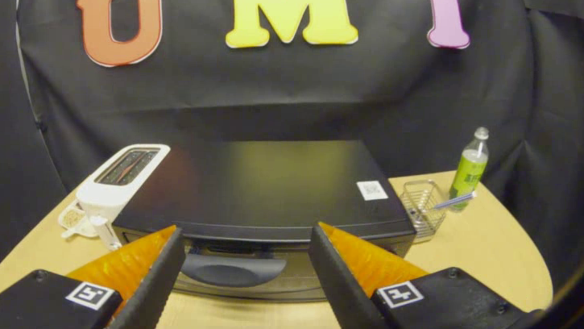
Give a pixel on a black toaster oven, and its distance along the optical axis in m. Write "absent" for anything that's not in the picture. 259,186, 0.312 metres
Please report the distance between the lens and the green bottle seen at 470,164. Write "absent" for anything that's not in the picture. 0.428 metres.
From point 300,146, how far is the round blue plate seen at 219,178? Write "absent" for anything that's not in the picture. absent
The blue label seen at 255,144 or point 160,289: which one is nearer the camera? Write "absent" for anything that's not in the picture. absent
